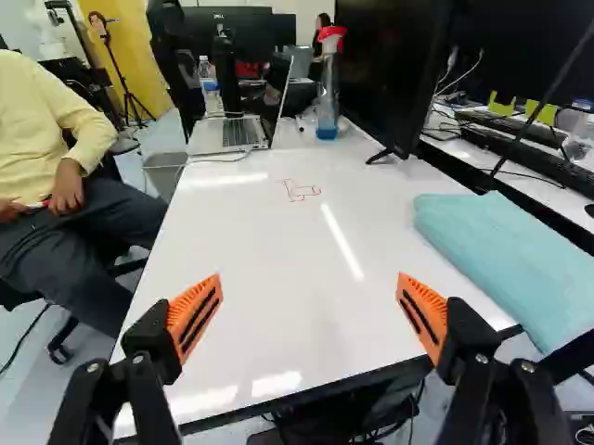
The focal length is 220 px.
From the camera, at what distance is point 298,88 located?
0.957 metres

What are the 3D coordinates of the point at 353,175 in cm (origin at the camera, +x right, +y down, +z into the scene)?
(10.7, -12.7, 50.8)

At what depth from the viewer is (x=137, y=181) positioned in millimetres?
2118

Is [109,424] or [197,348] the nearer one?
[109,424]

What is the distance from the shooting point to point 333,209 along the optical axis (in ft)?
1.315

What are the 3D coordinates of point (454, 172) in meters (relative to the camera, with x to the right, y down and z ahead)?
(0.359, -0.142, 0.537)

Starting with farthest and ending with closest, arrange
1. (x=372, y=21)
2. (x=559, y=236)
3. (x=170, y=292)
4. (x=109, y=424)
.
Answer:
(x=372, y=21) → (x=559, y=236) → (x=170, y=292) → (x=109, y=424)

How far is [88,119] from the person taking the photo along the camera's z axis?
770mm

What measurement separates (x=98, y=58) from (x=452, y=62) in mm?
4637

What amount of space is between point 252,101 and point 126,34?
13.721 feet

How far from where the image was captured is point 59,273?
58.2 centimetres

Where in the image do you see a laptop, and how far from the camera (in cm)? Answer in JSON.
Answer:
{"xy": [228, 134], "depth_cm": 68.4}

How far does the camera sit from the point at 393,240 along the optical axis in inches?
13.37

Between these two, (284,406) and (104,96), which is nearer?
(284,406)

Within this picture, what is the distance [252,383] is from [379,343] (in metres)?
0.124

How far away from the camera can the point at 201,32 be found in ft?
5.260

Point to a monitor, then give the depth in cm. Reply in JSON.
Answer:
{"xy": [394, 69], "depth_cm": 46.1}

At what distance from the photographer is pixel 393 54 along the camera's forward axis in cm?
45.9

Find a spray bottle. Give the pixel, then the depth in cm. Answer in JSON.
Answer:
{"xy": [329, 88], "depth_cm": 62.4}

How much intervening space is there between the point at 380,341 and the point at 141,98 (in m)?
4.967
